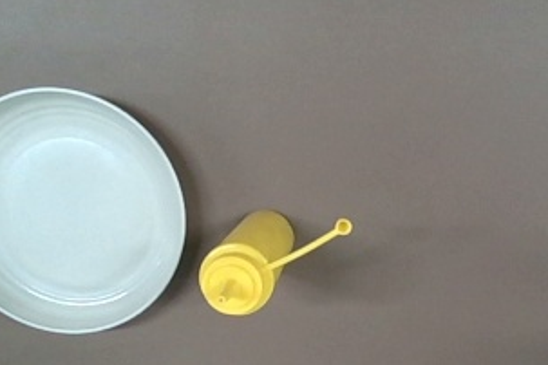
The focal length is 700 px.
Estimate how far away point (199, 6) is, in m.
0.537
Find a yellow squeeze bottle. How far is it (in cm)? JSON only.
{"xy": [243, 266], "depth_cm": 43.0}
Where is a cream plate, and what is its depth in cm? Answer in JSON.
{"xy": [58, 192], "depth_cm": 56.8}
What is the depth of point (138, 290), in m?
0.573
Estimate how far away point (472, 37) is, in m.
0.539
